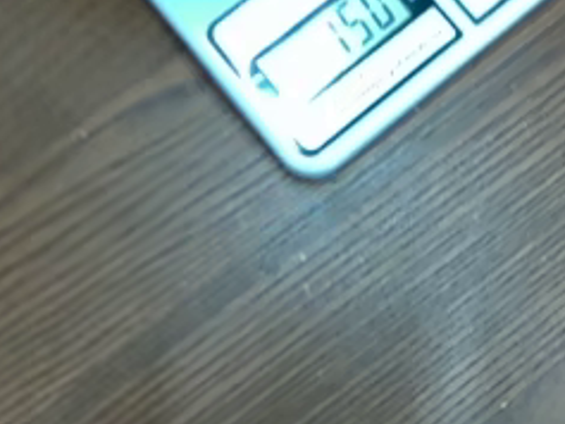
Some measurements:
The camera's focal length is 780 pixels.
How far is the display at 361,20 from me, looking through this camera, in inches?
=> The camera is 10.0 inches from the display at 361,20.
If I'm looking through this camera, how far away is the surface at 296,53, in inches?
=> I'd estimate 10.0 inches.
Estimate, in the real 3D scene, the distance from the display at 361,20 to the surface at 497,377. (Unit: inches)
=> About 4.9 inches.
